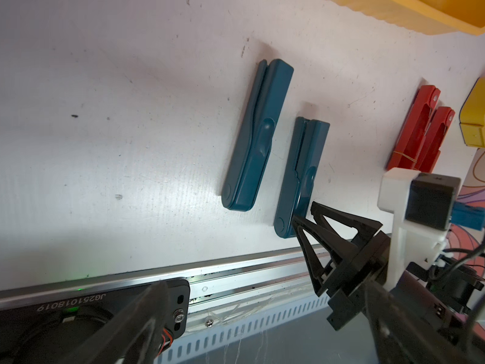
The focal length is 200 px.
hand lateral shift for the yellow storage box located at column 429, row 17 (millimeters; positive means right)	+164
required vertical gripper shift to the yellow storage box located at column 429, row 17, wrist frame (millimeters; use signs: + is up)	+131
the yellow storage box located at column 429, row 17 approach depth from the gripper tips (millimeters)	183
